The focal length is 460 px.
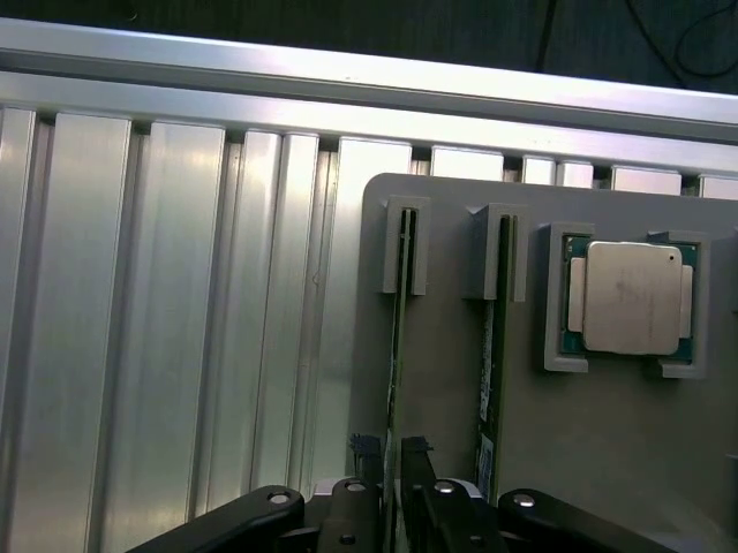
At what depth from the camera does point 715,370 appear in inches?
7.38

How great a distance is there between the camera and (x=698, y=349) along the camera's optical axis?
0.176 meters

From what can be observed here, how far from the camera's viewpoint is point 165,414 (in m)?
0.187

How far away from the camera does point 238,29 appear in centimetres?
103.5

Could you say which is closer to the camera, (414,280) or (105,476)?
(414,280)

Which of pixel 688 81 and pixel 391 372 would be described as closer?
pixel 391 372

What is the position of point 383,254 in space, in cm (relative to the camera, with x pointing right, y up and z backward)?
(0.6, 1.0, -17.1)

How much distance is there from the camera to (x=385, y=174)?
188 millimetres

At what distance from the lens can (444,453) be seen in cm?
18.1

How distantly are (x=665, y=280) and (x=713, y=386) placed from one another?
0.054 metres

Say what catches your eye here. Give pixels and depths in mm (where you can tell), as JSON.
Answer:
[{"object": "ram", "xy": [397, 335]}, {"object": "table", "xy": [173, 288], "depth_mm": 189}]

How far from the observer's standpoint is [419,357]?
18.3 centimetres

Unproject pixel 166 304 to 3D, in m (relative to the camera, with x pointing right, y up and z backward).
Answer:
(-0.084, -0.010, -0.188)

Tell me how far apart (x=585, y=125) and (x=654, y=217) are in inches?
2.00

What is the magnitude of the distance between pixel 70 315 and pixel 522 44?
1165 millimetres

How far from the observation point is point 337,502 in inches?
4.09

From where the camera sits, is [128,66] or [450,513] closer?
[450,513]

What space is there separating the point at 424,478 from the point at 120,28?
4.090 feet
